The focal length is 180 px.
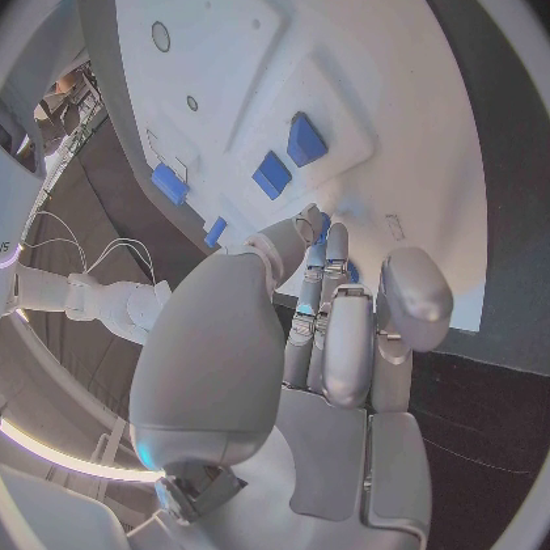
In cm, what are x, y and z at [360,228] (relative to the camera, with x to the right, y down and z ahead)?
(6.6, -2.9, 12.7)

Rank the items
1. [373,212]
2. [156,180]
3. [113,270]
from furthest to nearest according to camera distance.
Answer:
[113,270] > [156,180] > [373,212]

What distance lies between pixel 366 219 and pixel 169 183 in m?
0.28

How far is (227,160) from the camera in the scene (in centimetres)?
15.9

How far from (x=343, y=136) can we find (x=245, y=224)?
0.561ft

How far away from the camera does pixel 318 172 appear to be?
10.8cm

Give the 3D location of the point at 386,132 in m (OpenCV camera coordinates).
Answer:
(0.054, -0.056, 0.068)

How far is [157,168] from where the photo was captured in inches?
9.49

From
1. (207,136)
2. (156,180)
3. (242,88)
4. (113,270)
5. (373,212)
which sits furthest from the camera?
(113,270)

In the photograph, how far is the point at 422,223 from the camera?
9.0 cm

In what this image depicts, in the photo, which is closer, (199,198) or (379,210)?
(379,210)

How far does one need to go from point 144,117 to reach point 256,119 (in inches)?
7.77

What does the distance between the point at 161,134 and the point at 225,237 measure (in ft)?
0.56

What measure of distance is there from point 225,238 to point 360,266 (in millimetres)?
229

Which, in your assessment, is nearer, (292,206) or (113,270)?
(292,206)

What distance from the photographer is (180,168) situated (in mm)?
186

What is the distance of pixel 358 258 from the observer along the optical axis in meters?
0.15

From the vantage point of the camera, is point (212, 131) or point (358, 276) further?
point (358, 276)

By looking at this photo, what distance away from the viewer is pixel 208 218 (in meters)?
0.31

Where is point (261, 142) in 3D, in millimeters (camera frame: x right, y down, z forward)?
(-10, -77, 117)

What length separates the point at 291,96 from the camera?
0.08 metres

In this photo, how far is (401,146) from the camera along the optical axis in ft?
0.22
